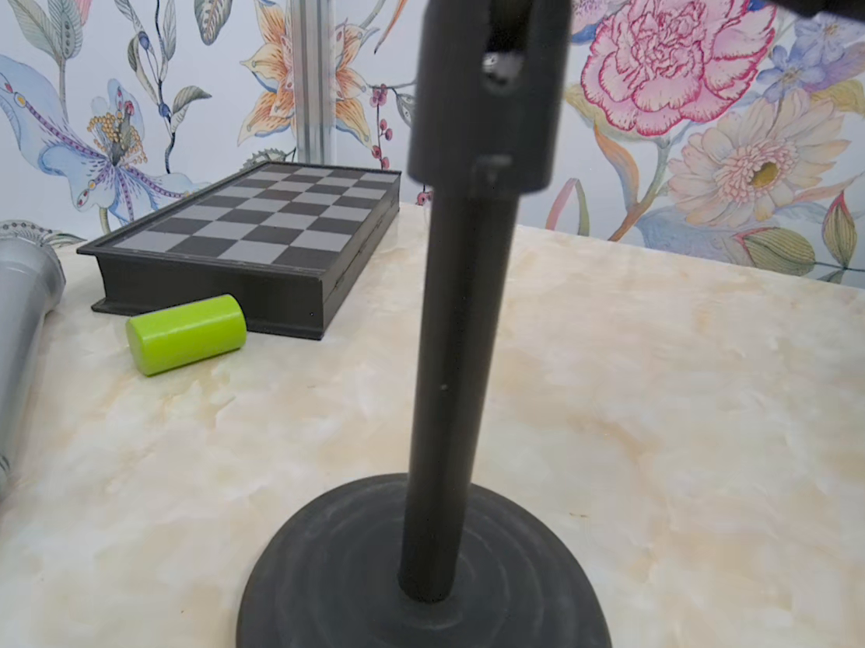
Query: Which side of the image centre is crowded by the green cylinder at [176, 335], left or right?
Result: left
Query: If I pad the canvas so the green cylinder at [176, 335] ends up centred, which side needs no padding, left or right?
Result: right
